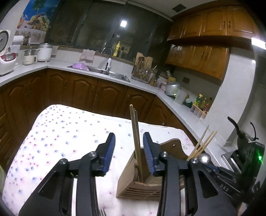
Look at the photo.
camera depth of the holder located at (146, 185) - 0.14 meters
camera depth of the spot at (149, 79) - 1.61 meters
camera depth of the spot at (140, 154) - 0.19 meters
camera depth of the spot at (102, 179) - 0.22 meters
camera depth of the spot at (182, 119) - 0.72 meters
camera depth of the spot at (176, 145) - 0.19 meters
